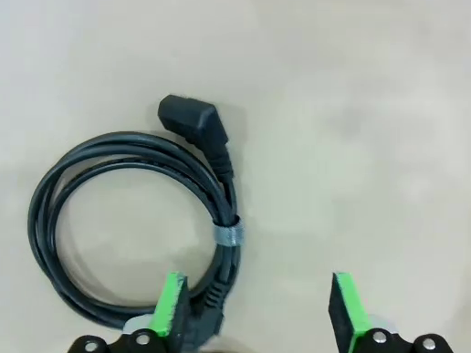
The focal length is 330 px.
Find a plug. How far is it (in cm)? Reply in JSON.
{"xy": [192, 119], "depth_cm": 16.8}
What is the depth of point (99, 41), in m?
0.176
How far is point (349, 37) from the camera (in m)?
0.188
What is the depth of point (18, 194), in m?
0.202
